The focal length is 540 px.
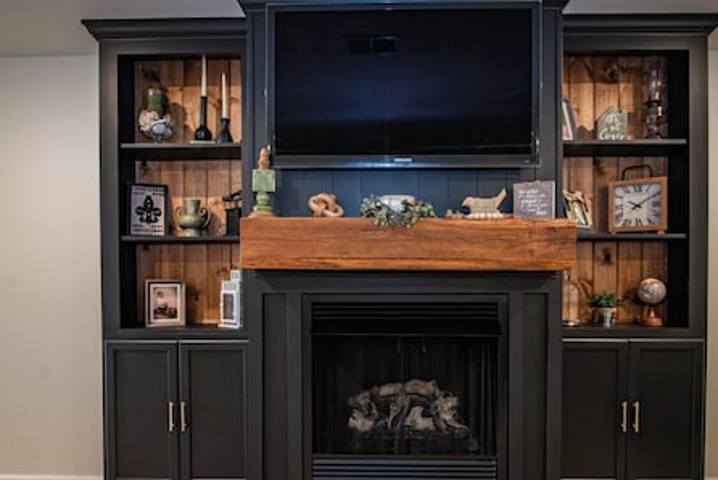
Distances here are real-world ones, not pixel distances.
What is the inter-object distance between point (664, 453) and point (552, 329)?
3.45ft

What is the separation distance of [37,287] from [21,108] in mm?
1091

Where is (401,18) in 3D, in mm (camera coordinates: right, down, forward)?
(205, -1044, 2632)

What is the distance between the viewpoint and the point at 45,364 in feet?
10.8

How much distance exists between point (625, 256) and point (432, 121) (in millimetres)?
1479

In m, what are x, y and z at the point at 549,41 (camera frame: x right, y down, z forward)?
(0.92, -0.95, 2.63)

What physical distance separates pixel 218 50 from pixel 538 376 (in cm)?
234

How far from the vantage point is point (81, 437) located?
128 inches

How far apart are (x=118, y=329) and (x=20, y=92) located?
1.65 m

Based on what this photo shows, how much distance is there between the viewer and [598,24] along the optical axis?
9.36 feet

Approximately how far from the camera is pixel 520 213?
101 inches

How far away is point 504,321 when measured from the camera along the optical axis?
2.48 m

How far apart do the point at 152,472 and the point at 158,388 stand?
1.48 feet

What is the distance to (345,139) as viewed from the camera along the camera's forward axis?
103 inches

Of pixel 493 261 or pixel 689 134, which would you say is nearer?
pixel 493 261

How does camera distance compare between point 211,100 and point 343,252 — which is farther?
point 211,100

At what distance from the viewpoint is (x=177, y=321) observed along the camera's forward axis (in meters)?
3.06

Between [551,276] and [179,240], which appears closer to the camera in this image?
[551,276]

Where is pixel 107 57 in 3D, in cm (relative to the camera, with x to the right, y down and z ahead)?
(-135, -97, 300)

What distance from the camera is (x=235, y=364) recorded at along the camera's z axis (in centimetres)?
286

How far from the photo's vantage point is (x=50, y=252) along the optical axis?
333 cm
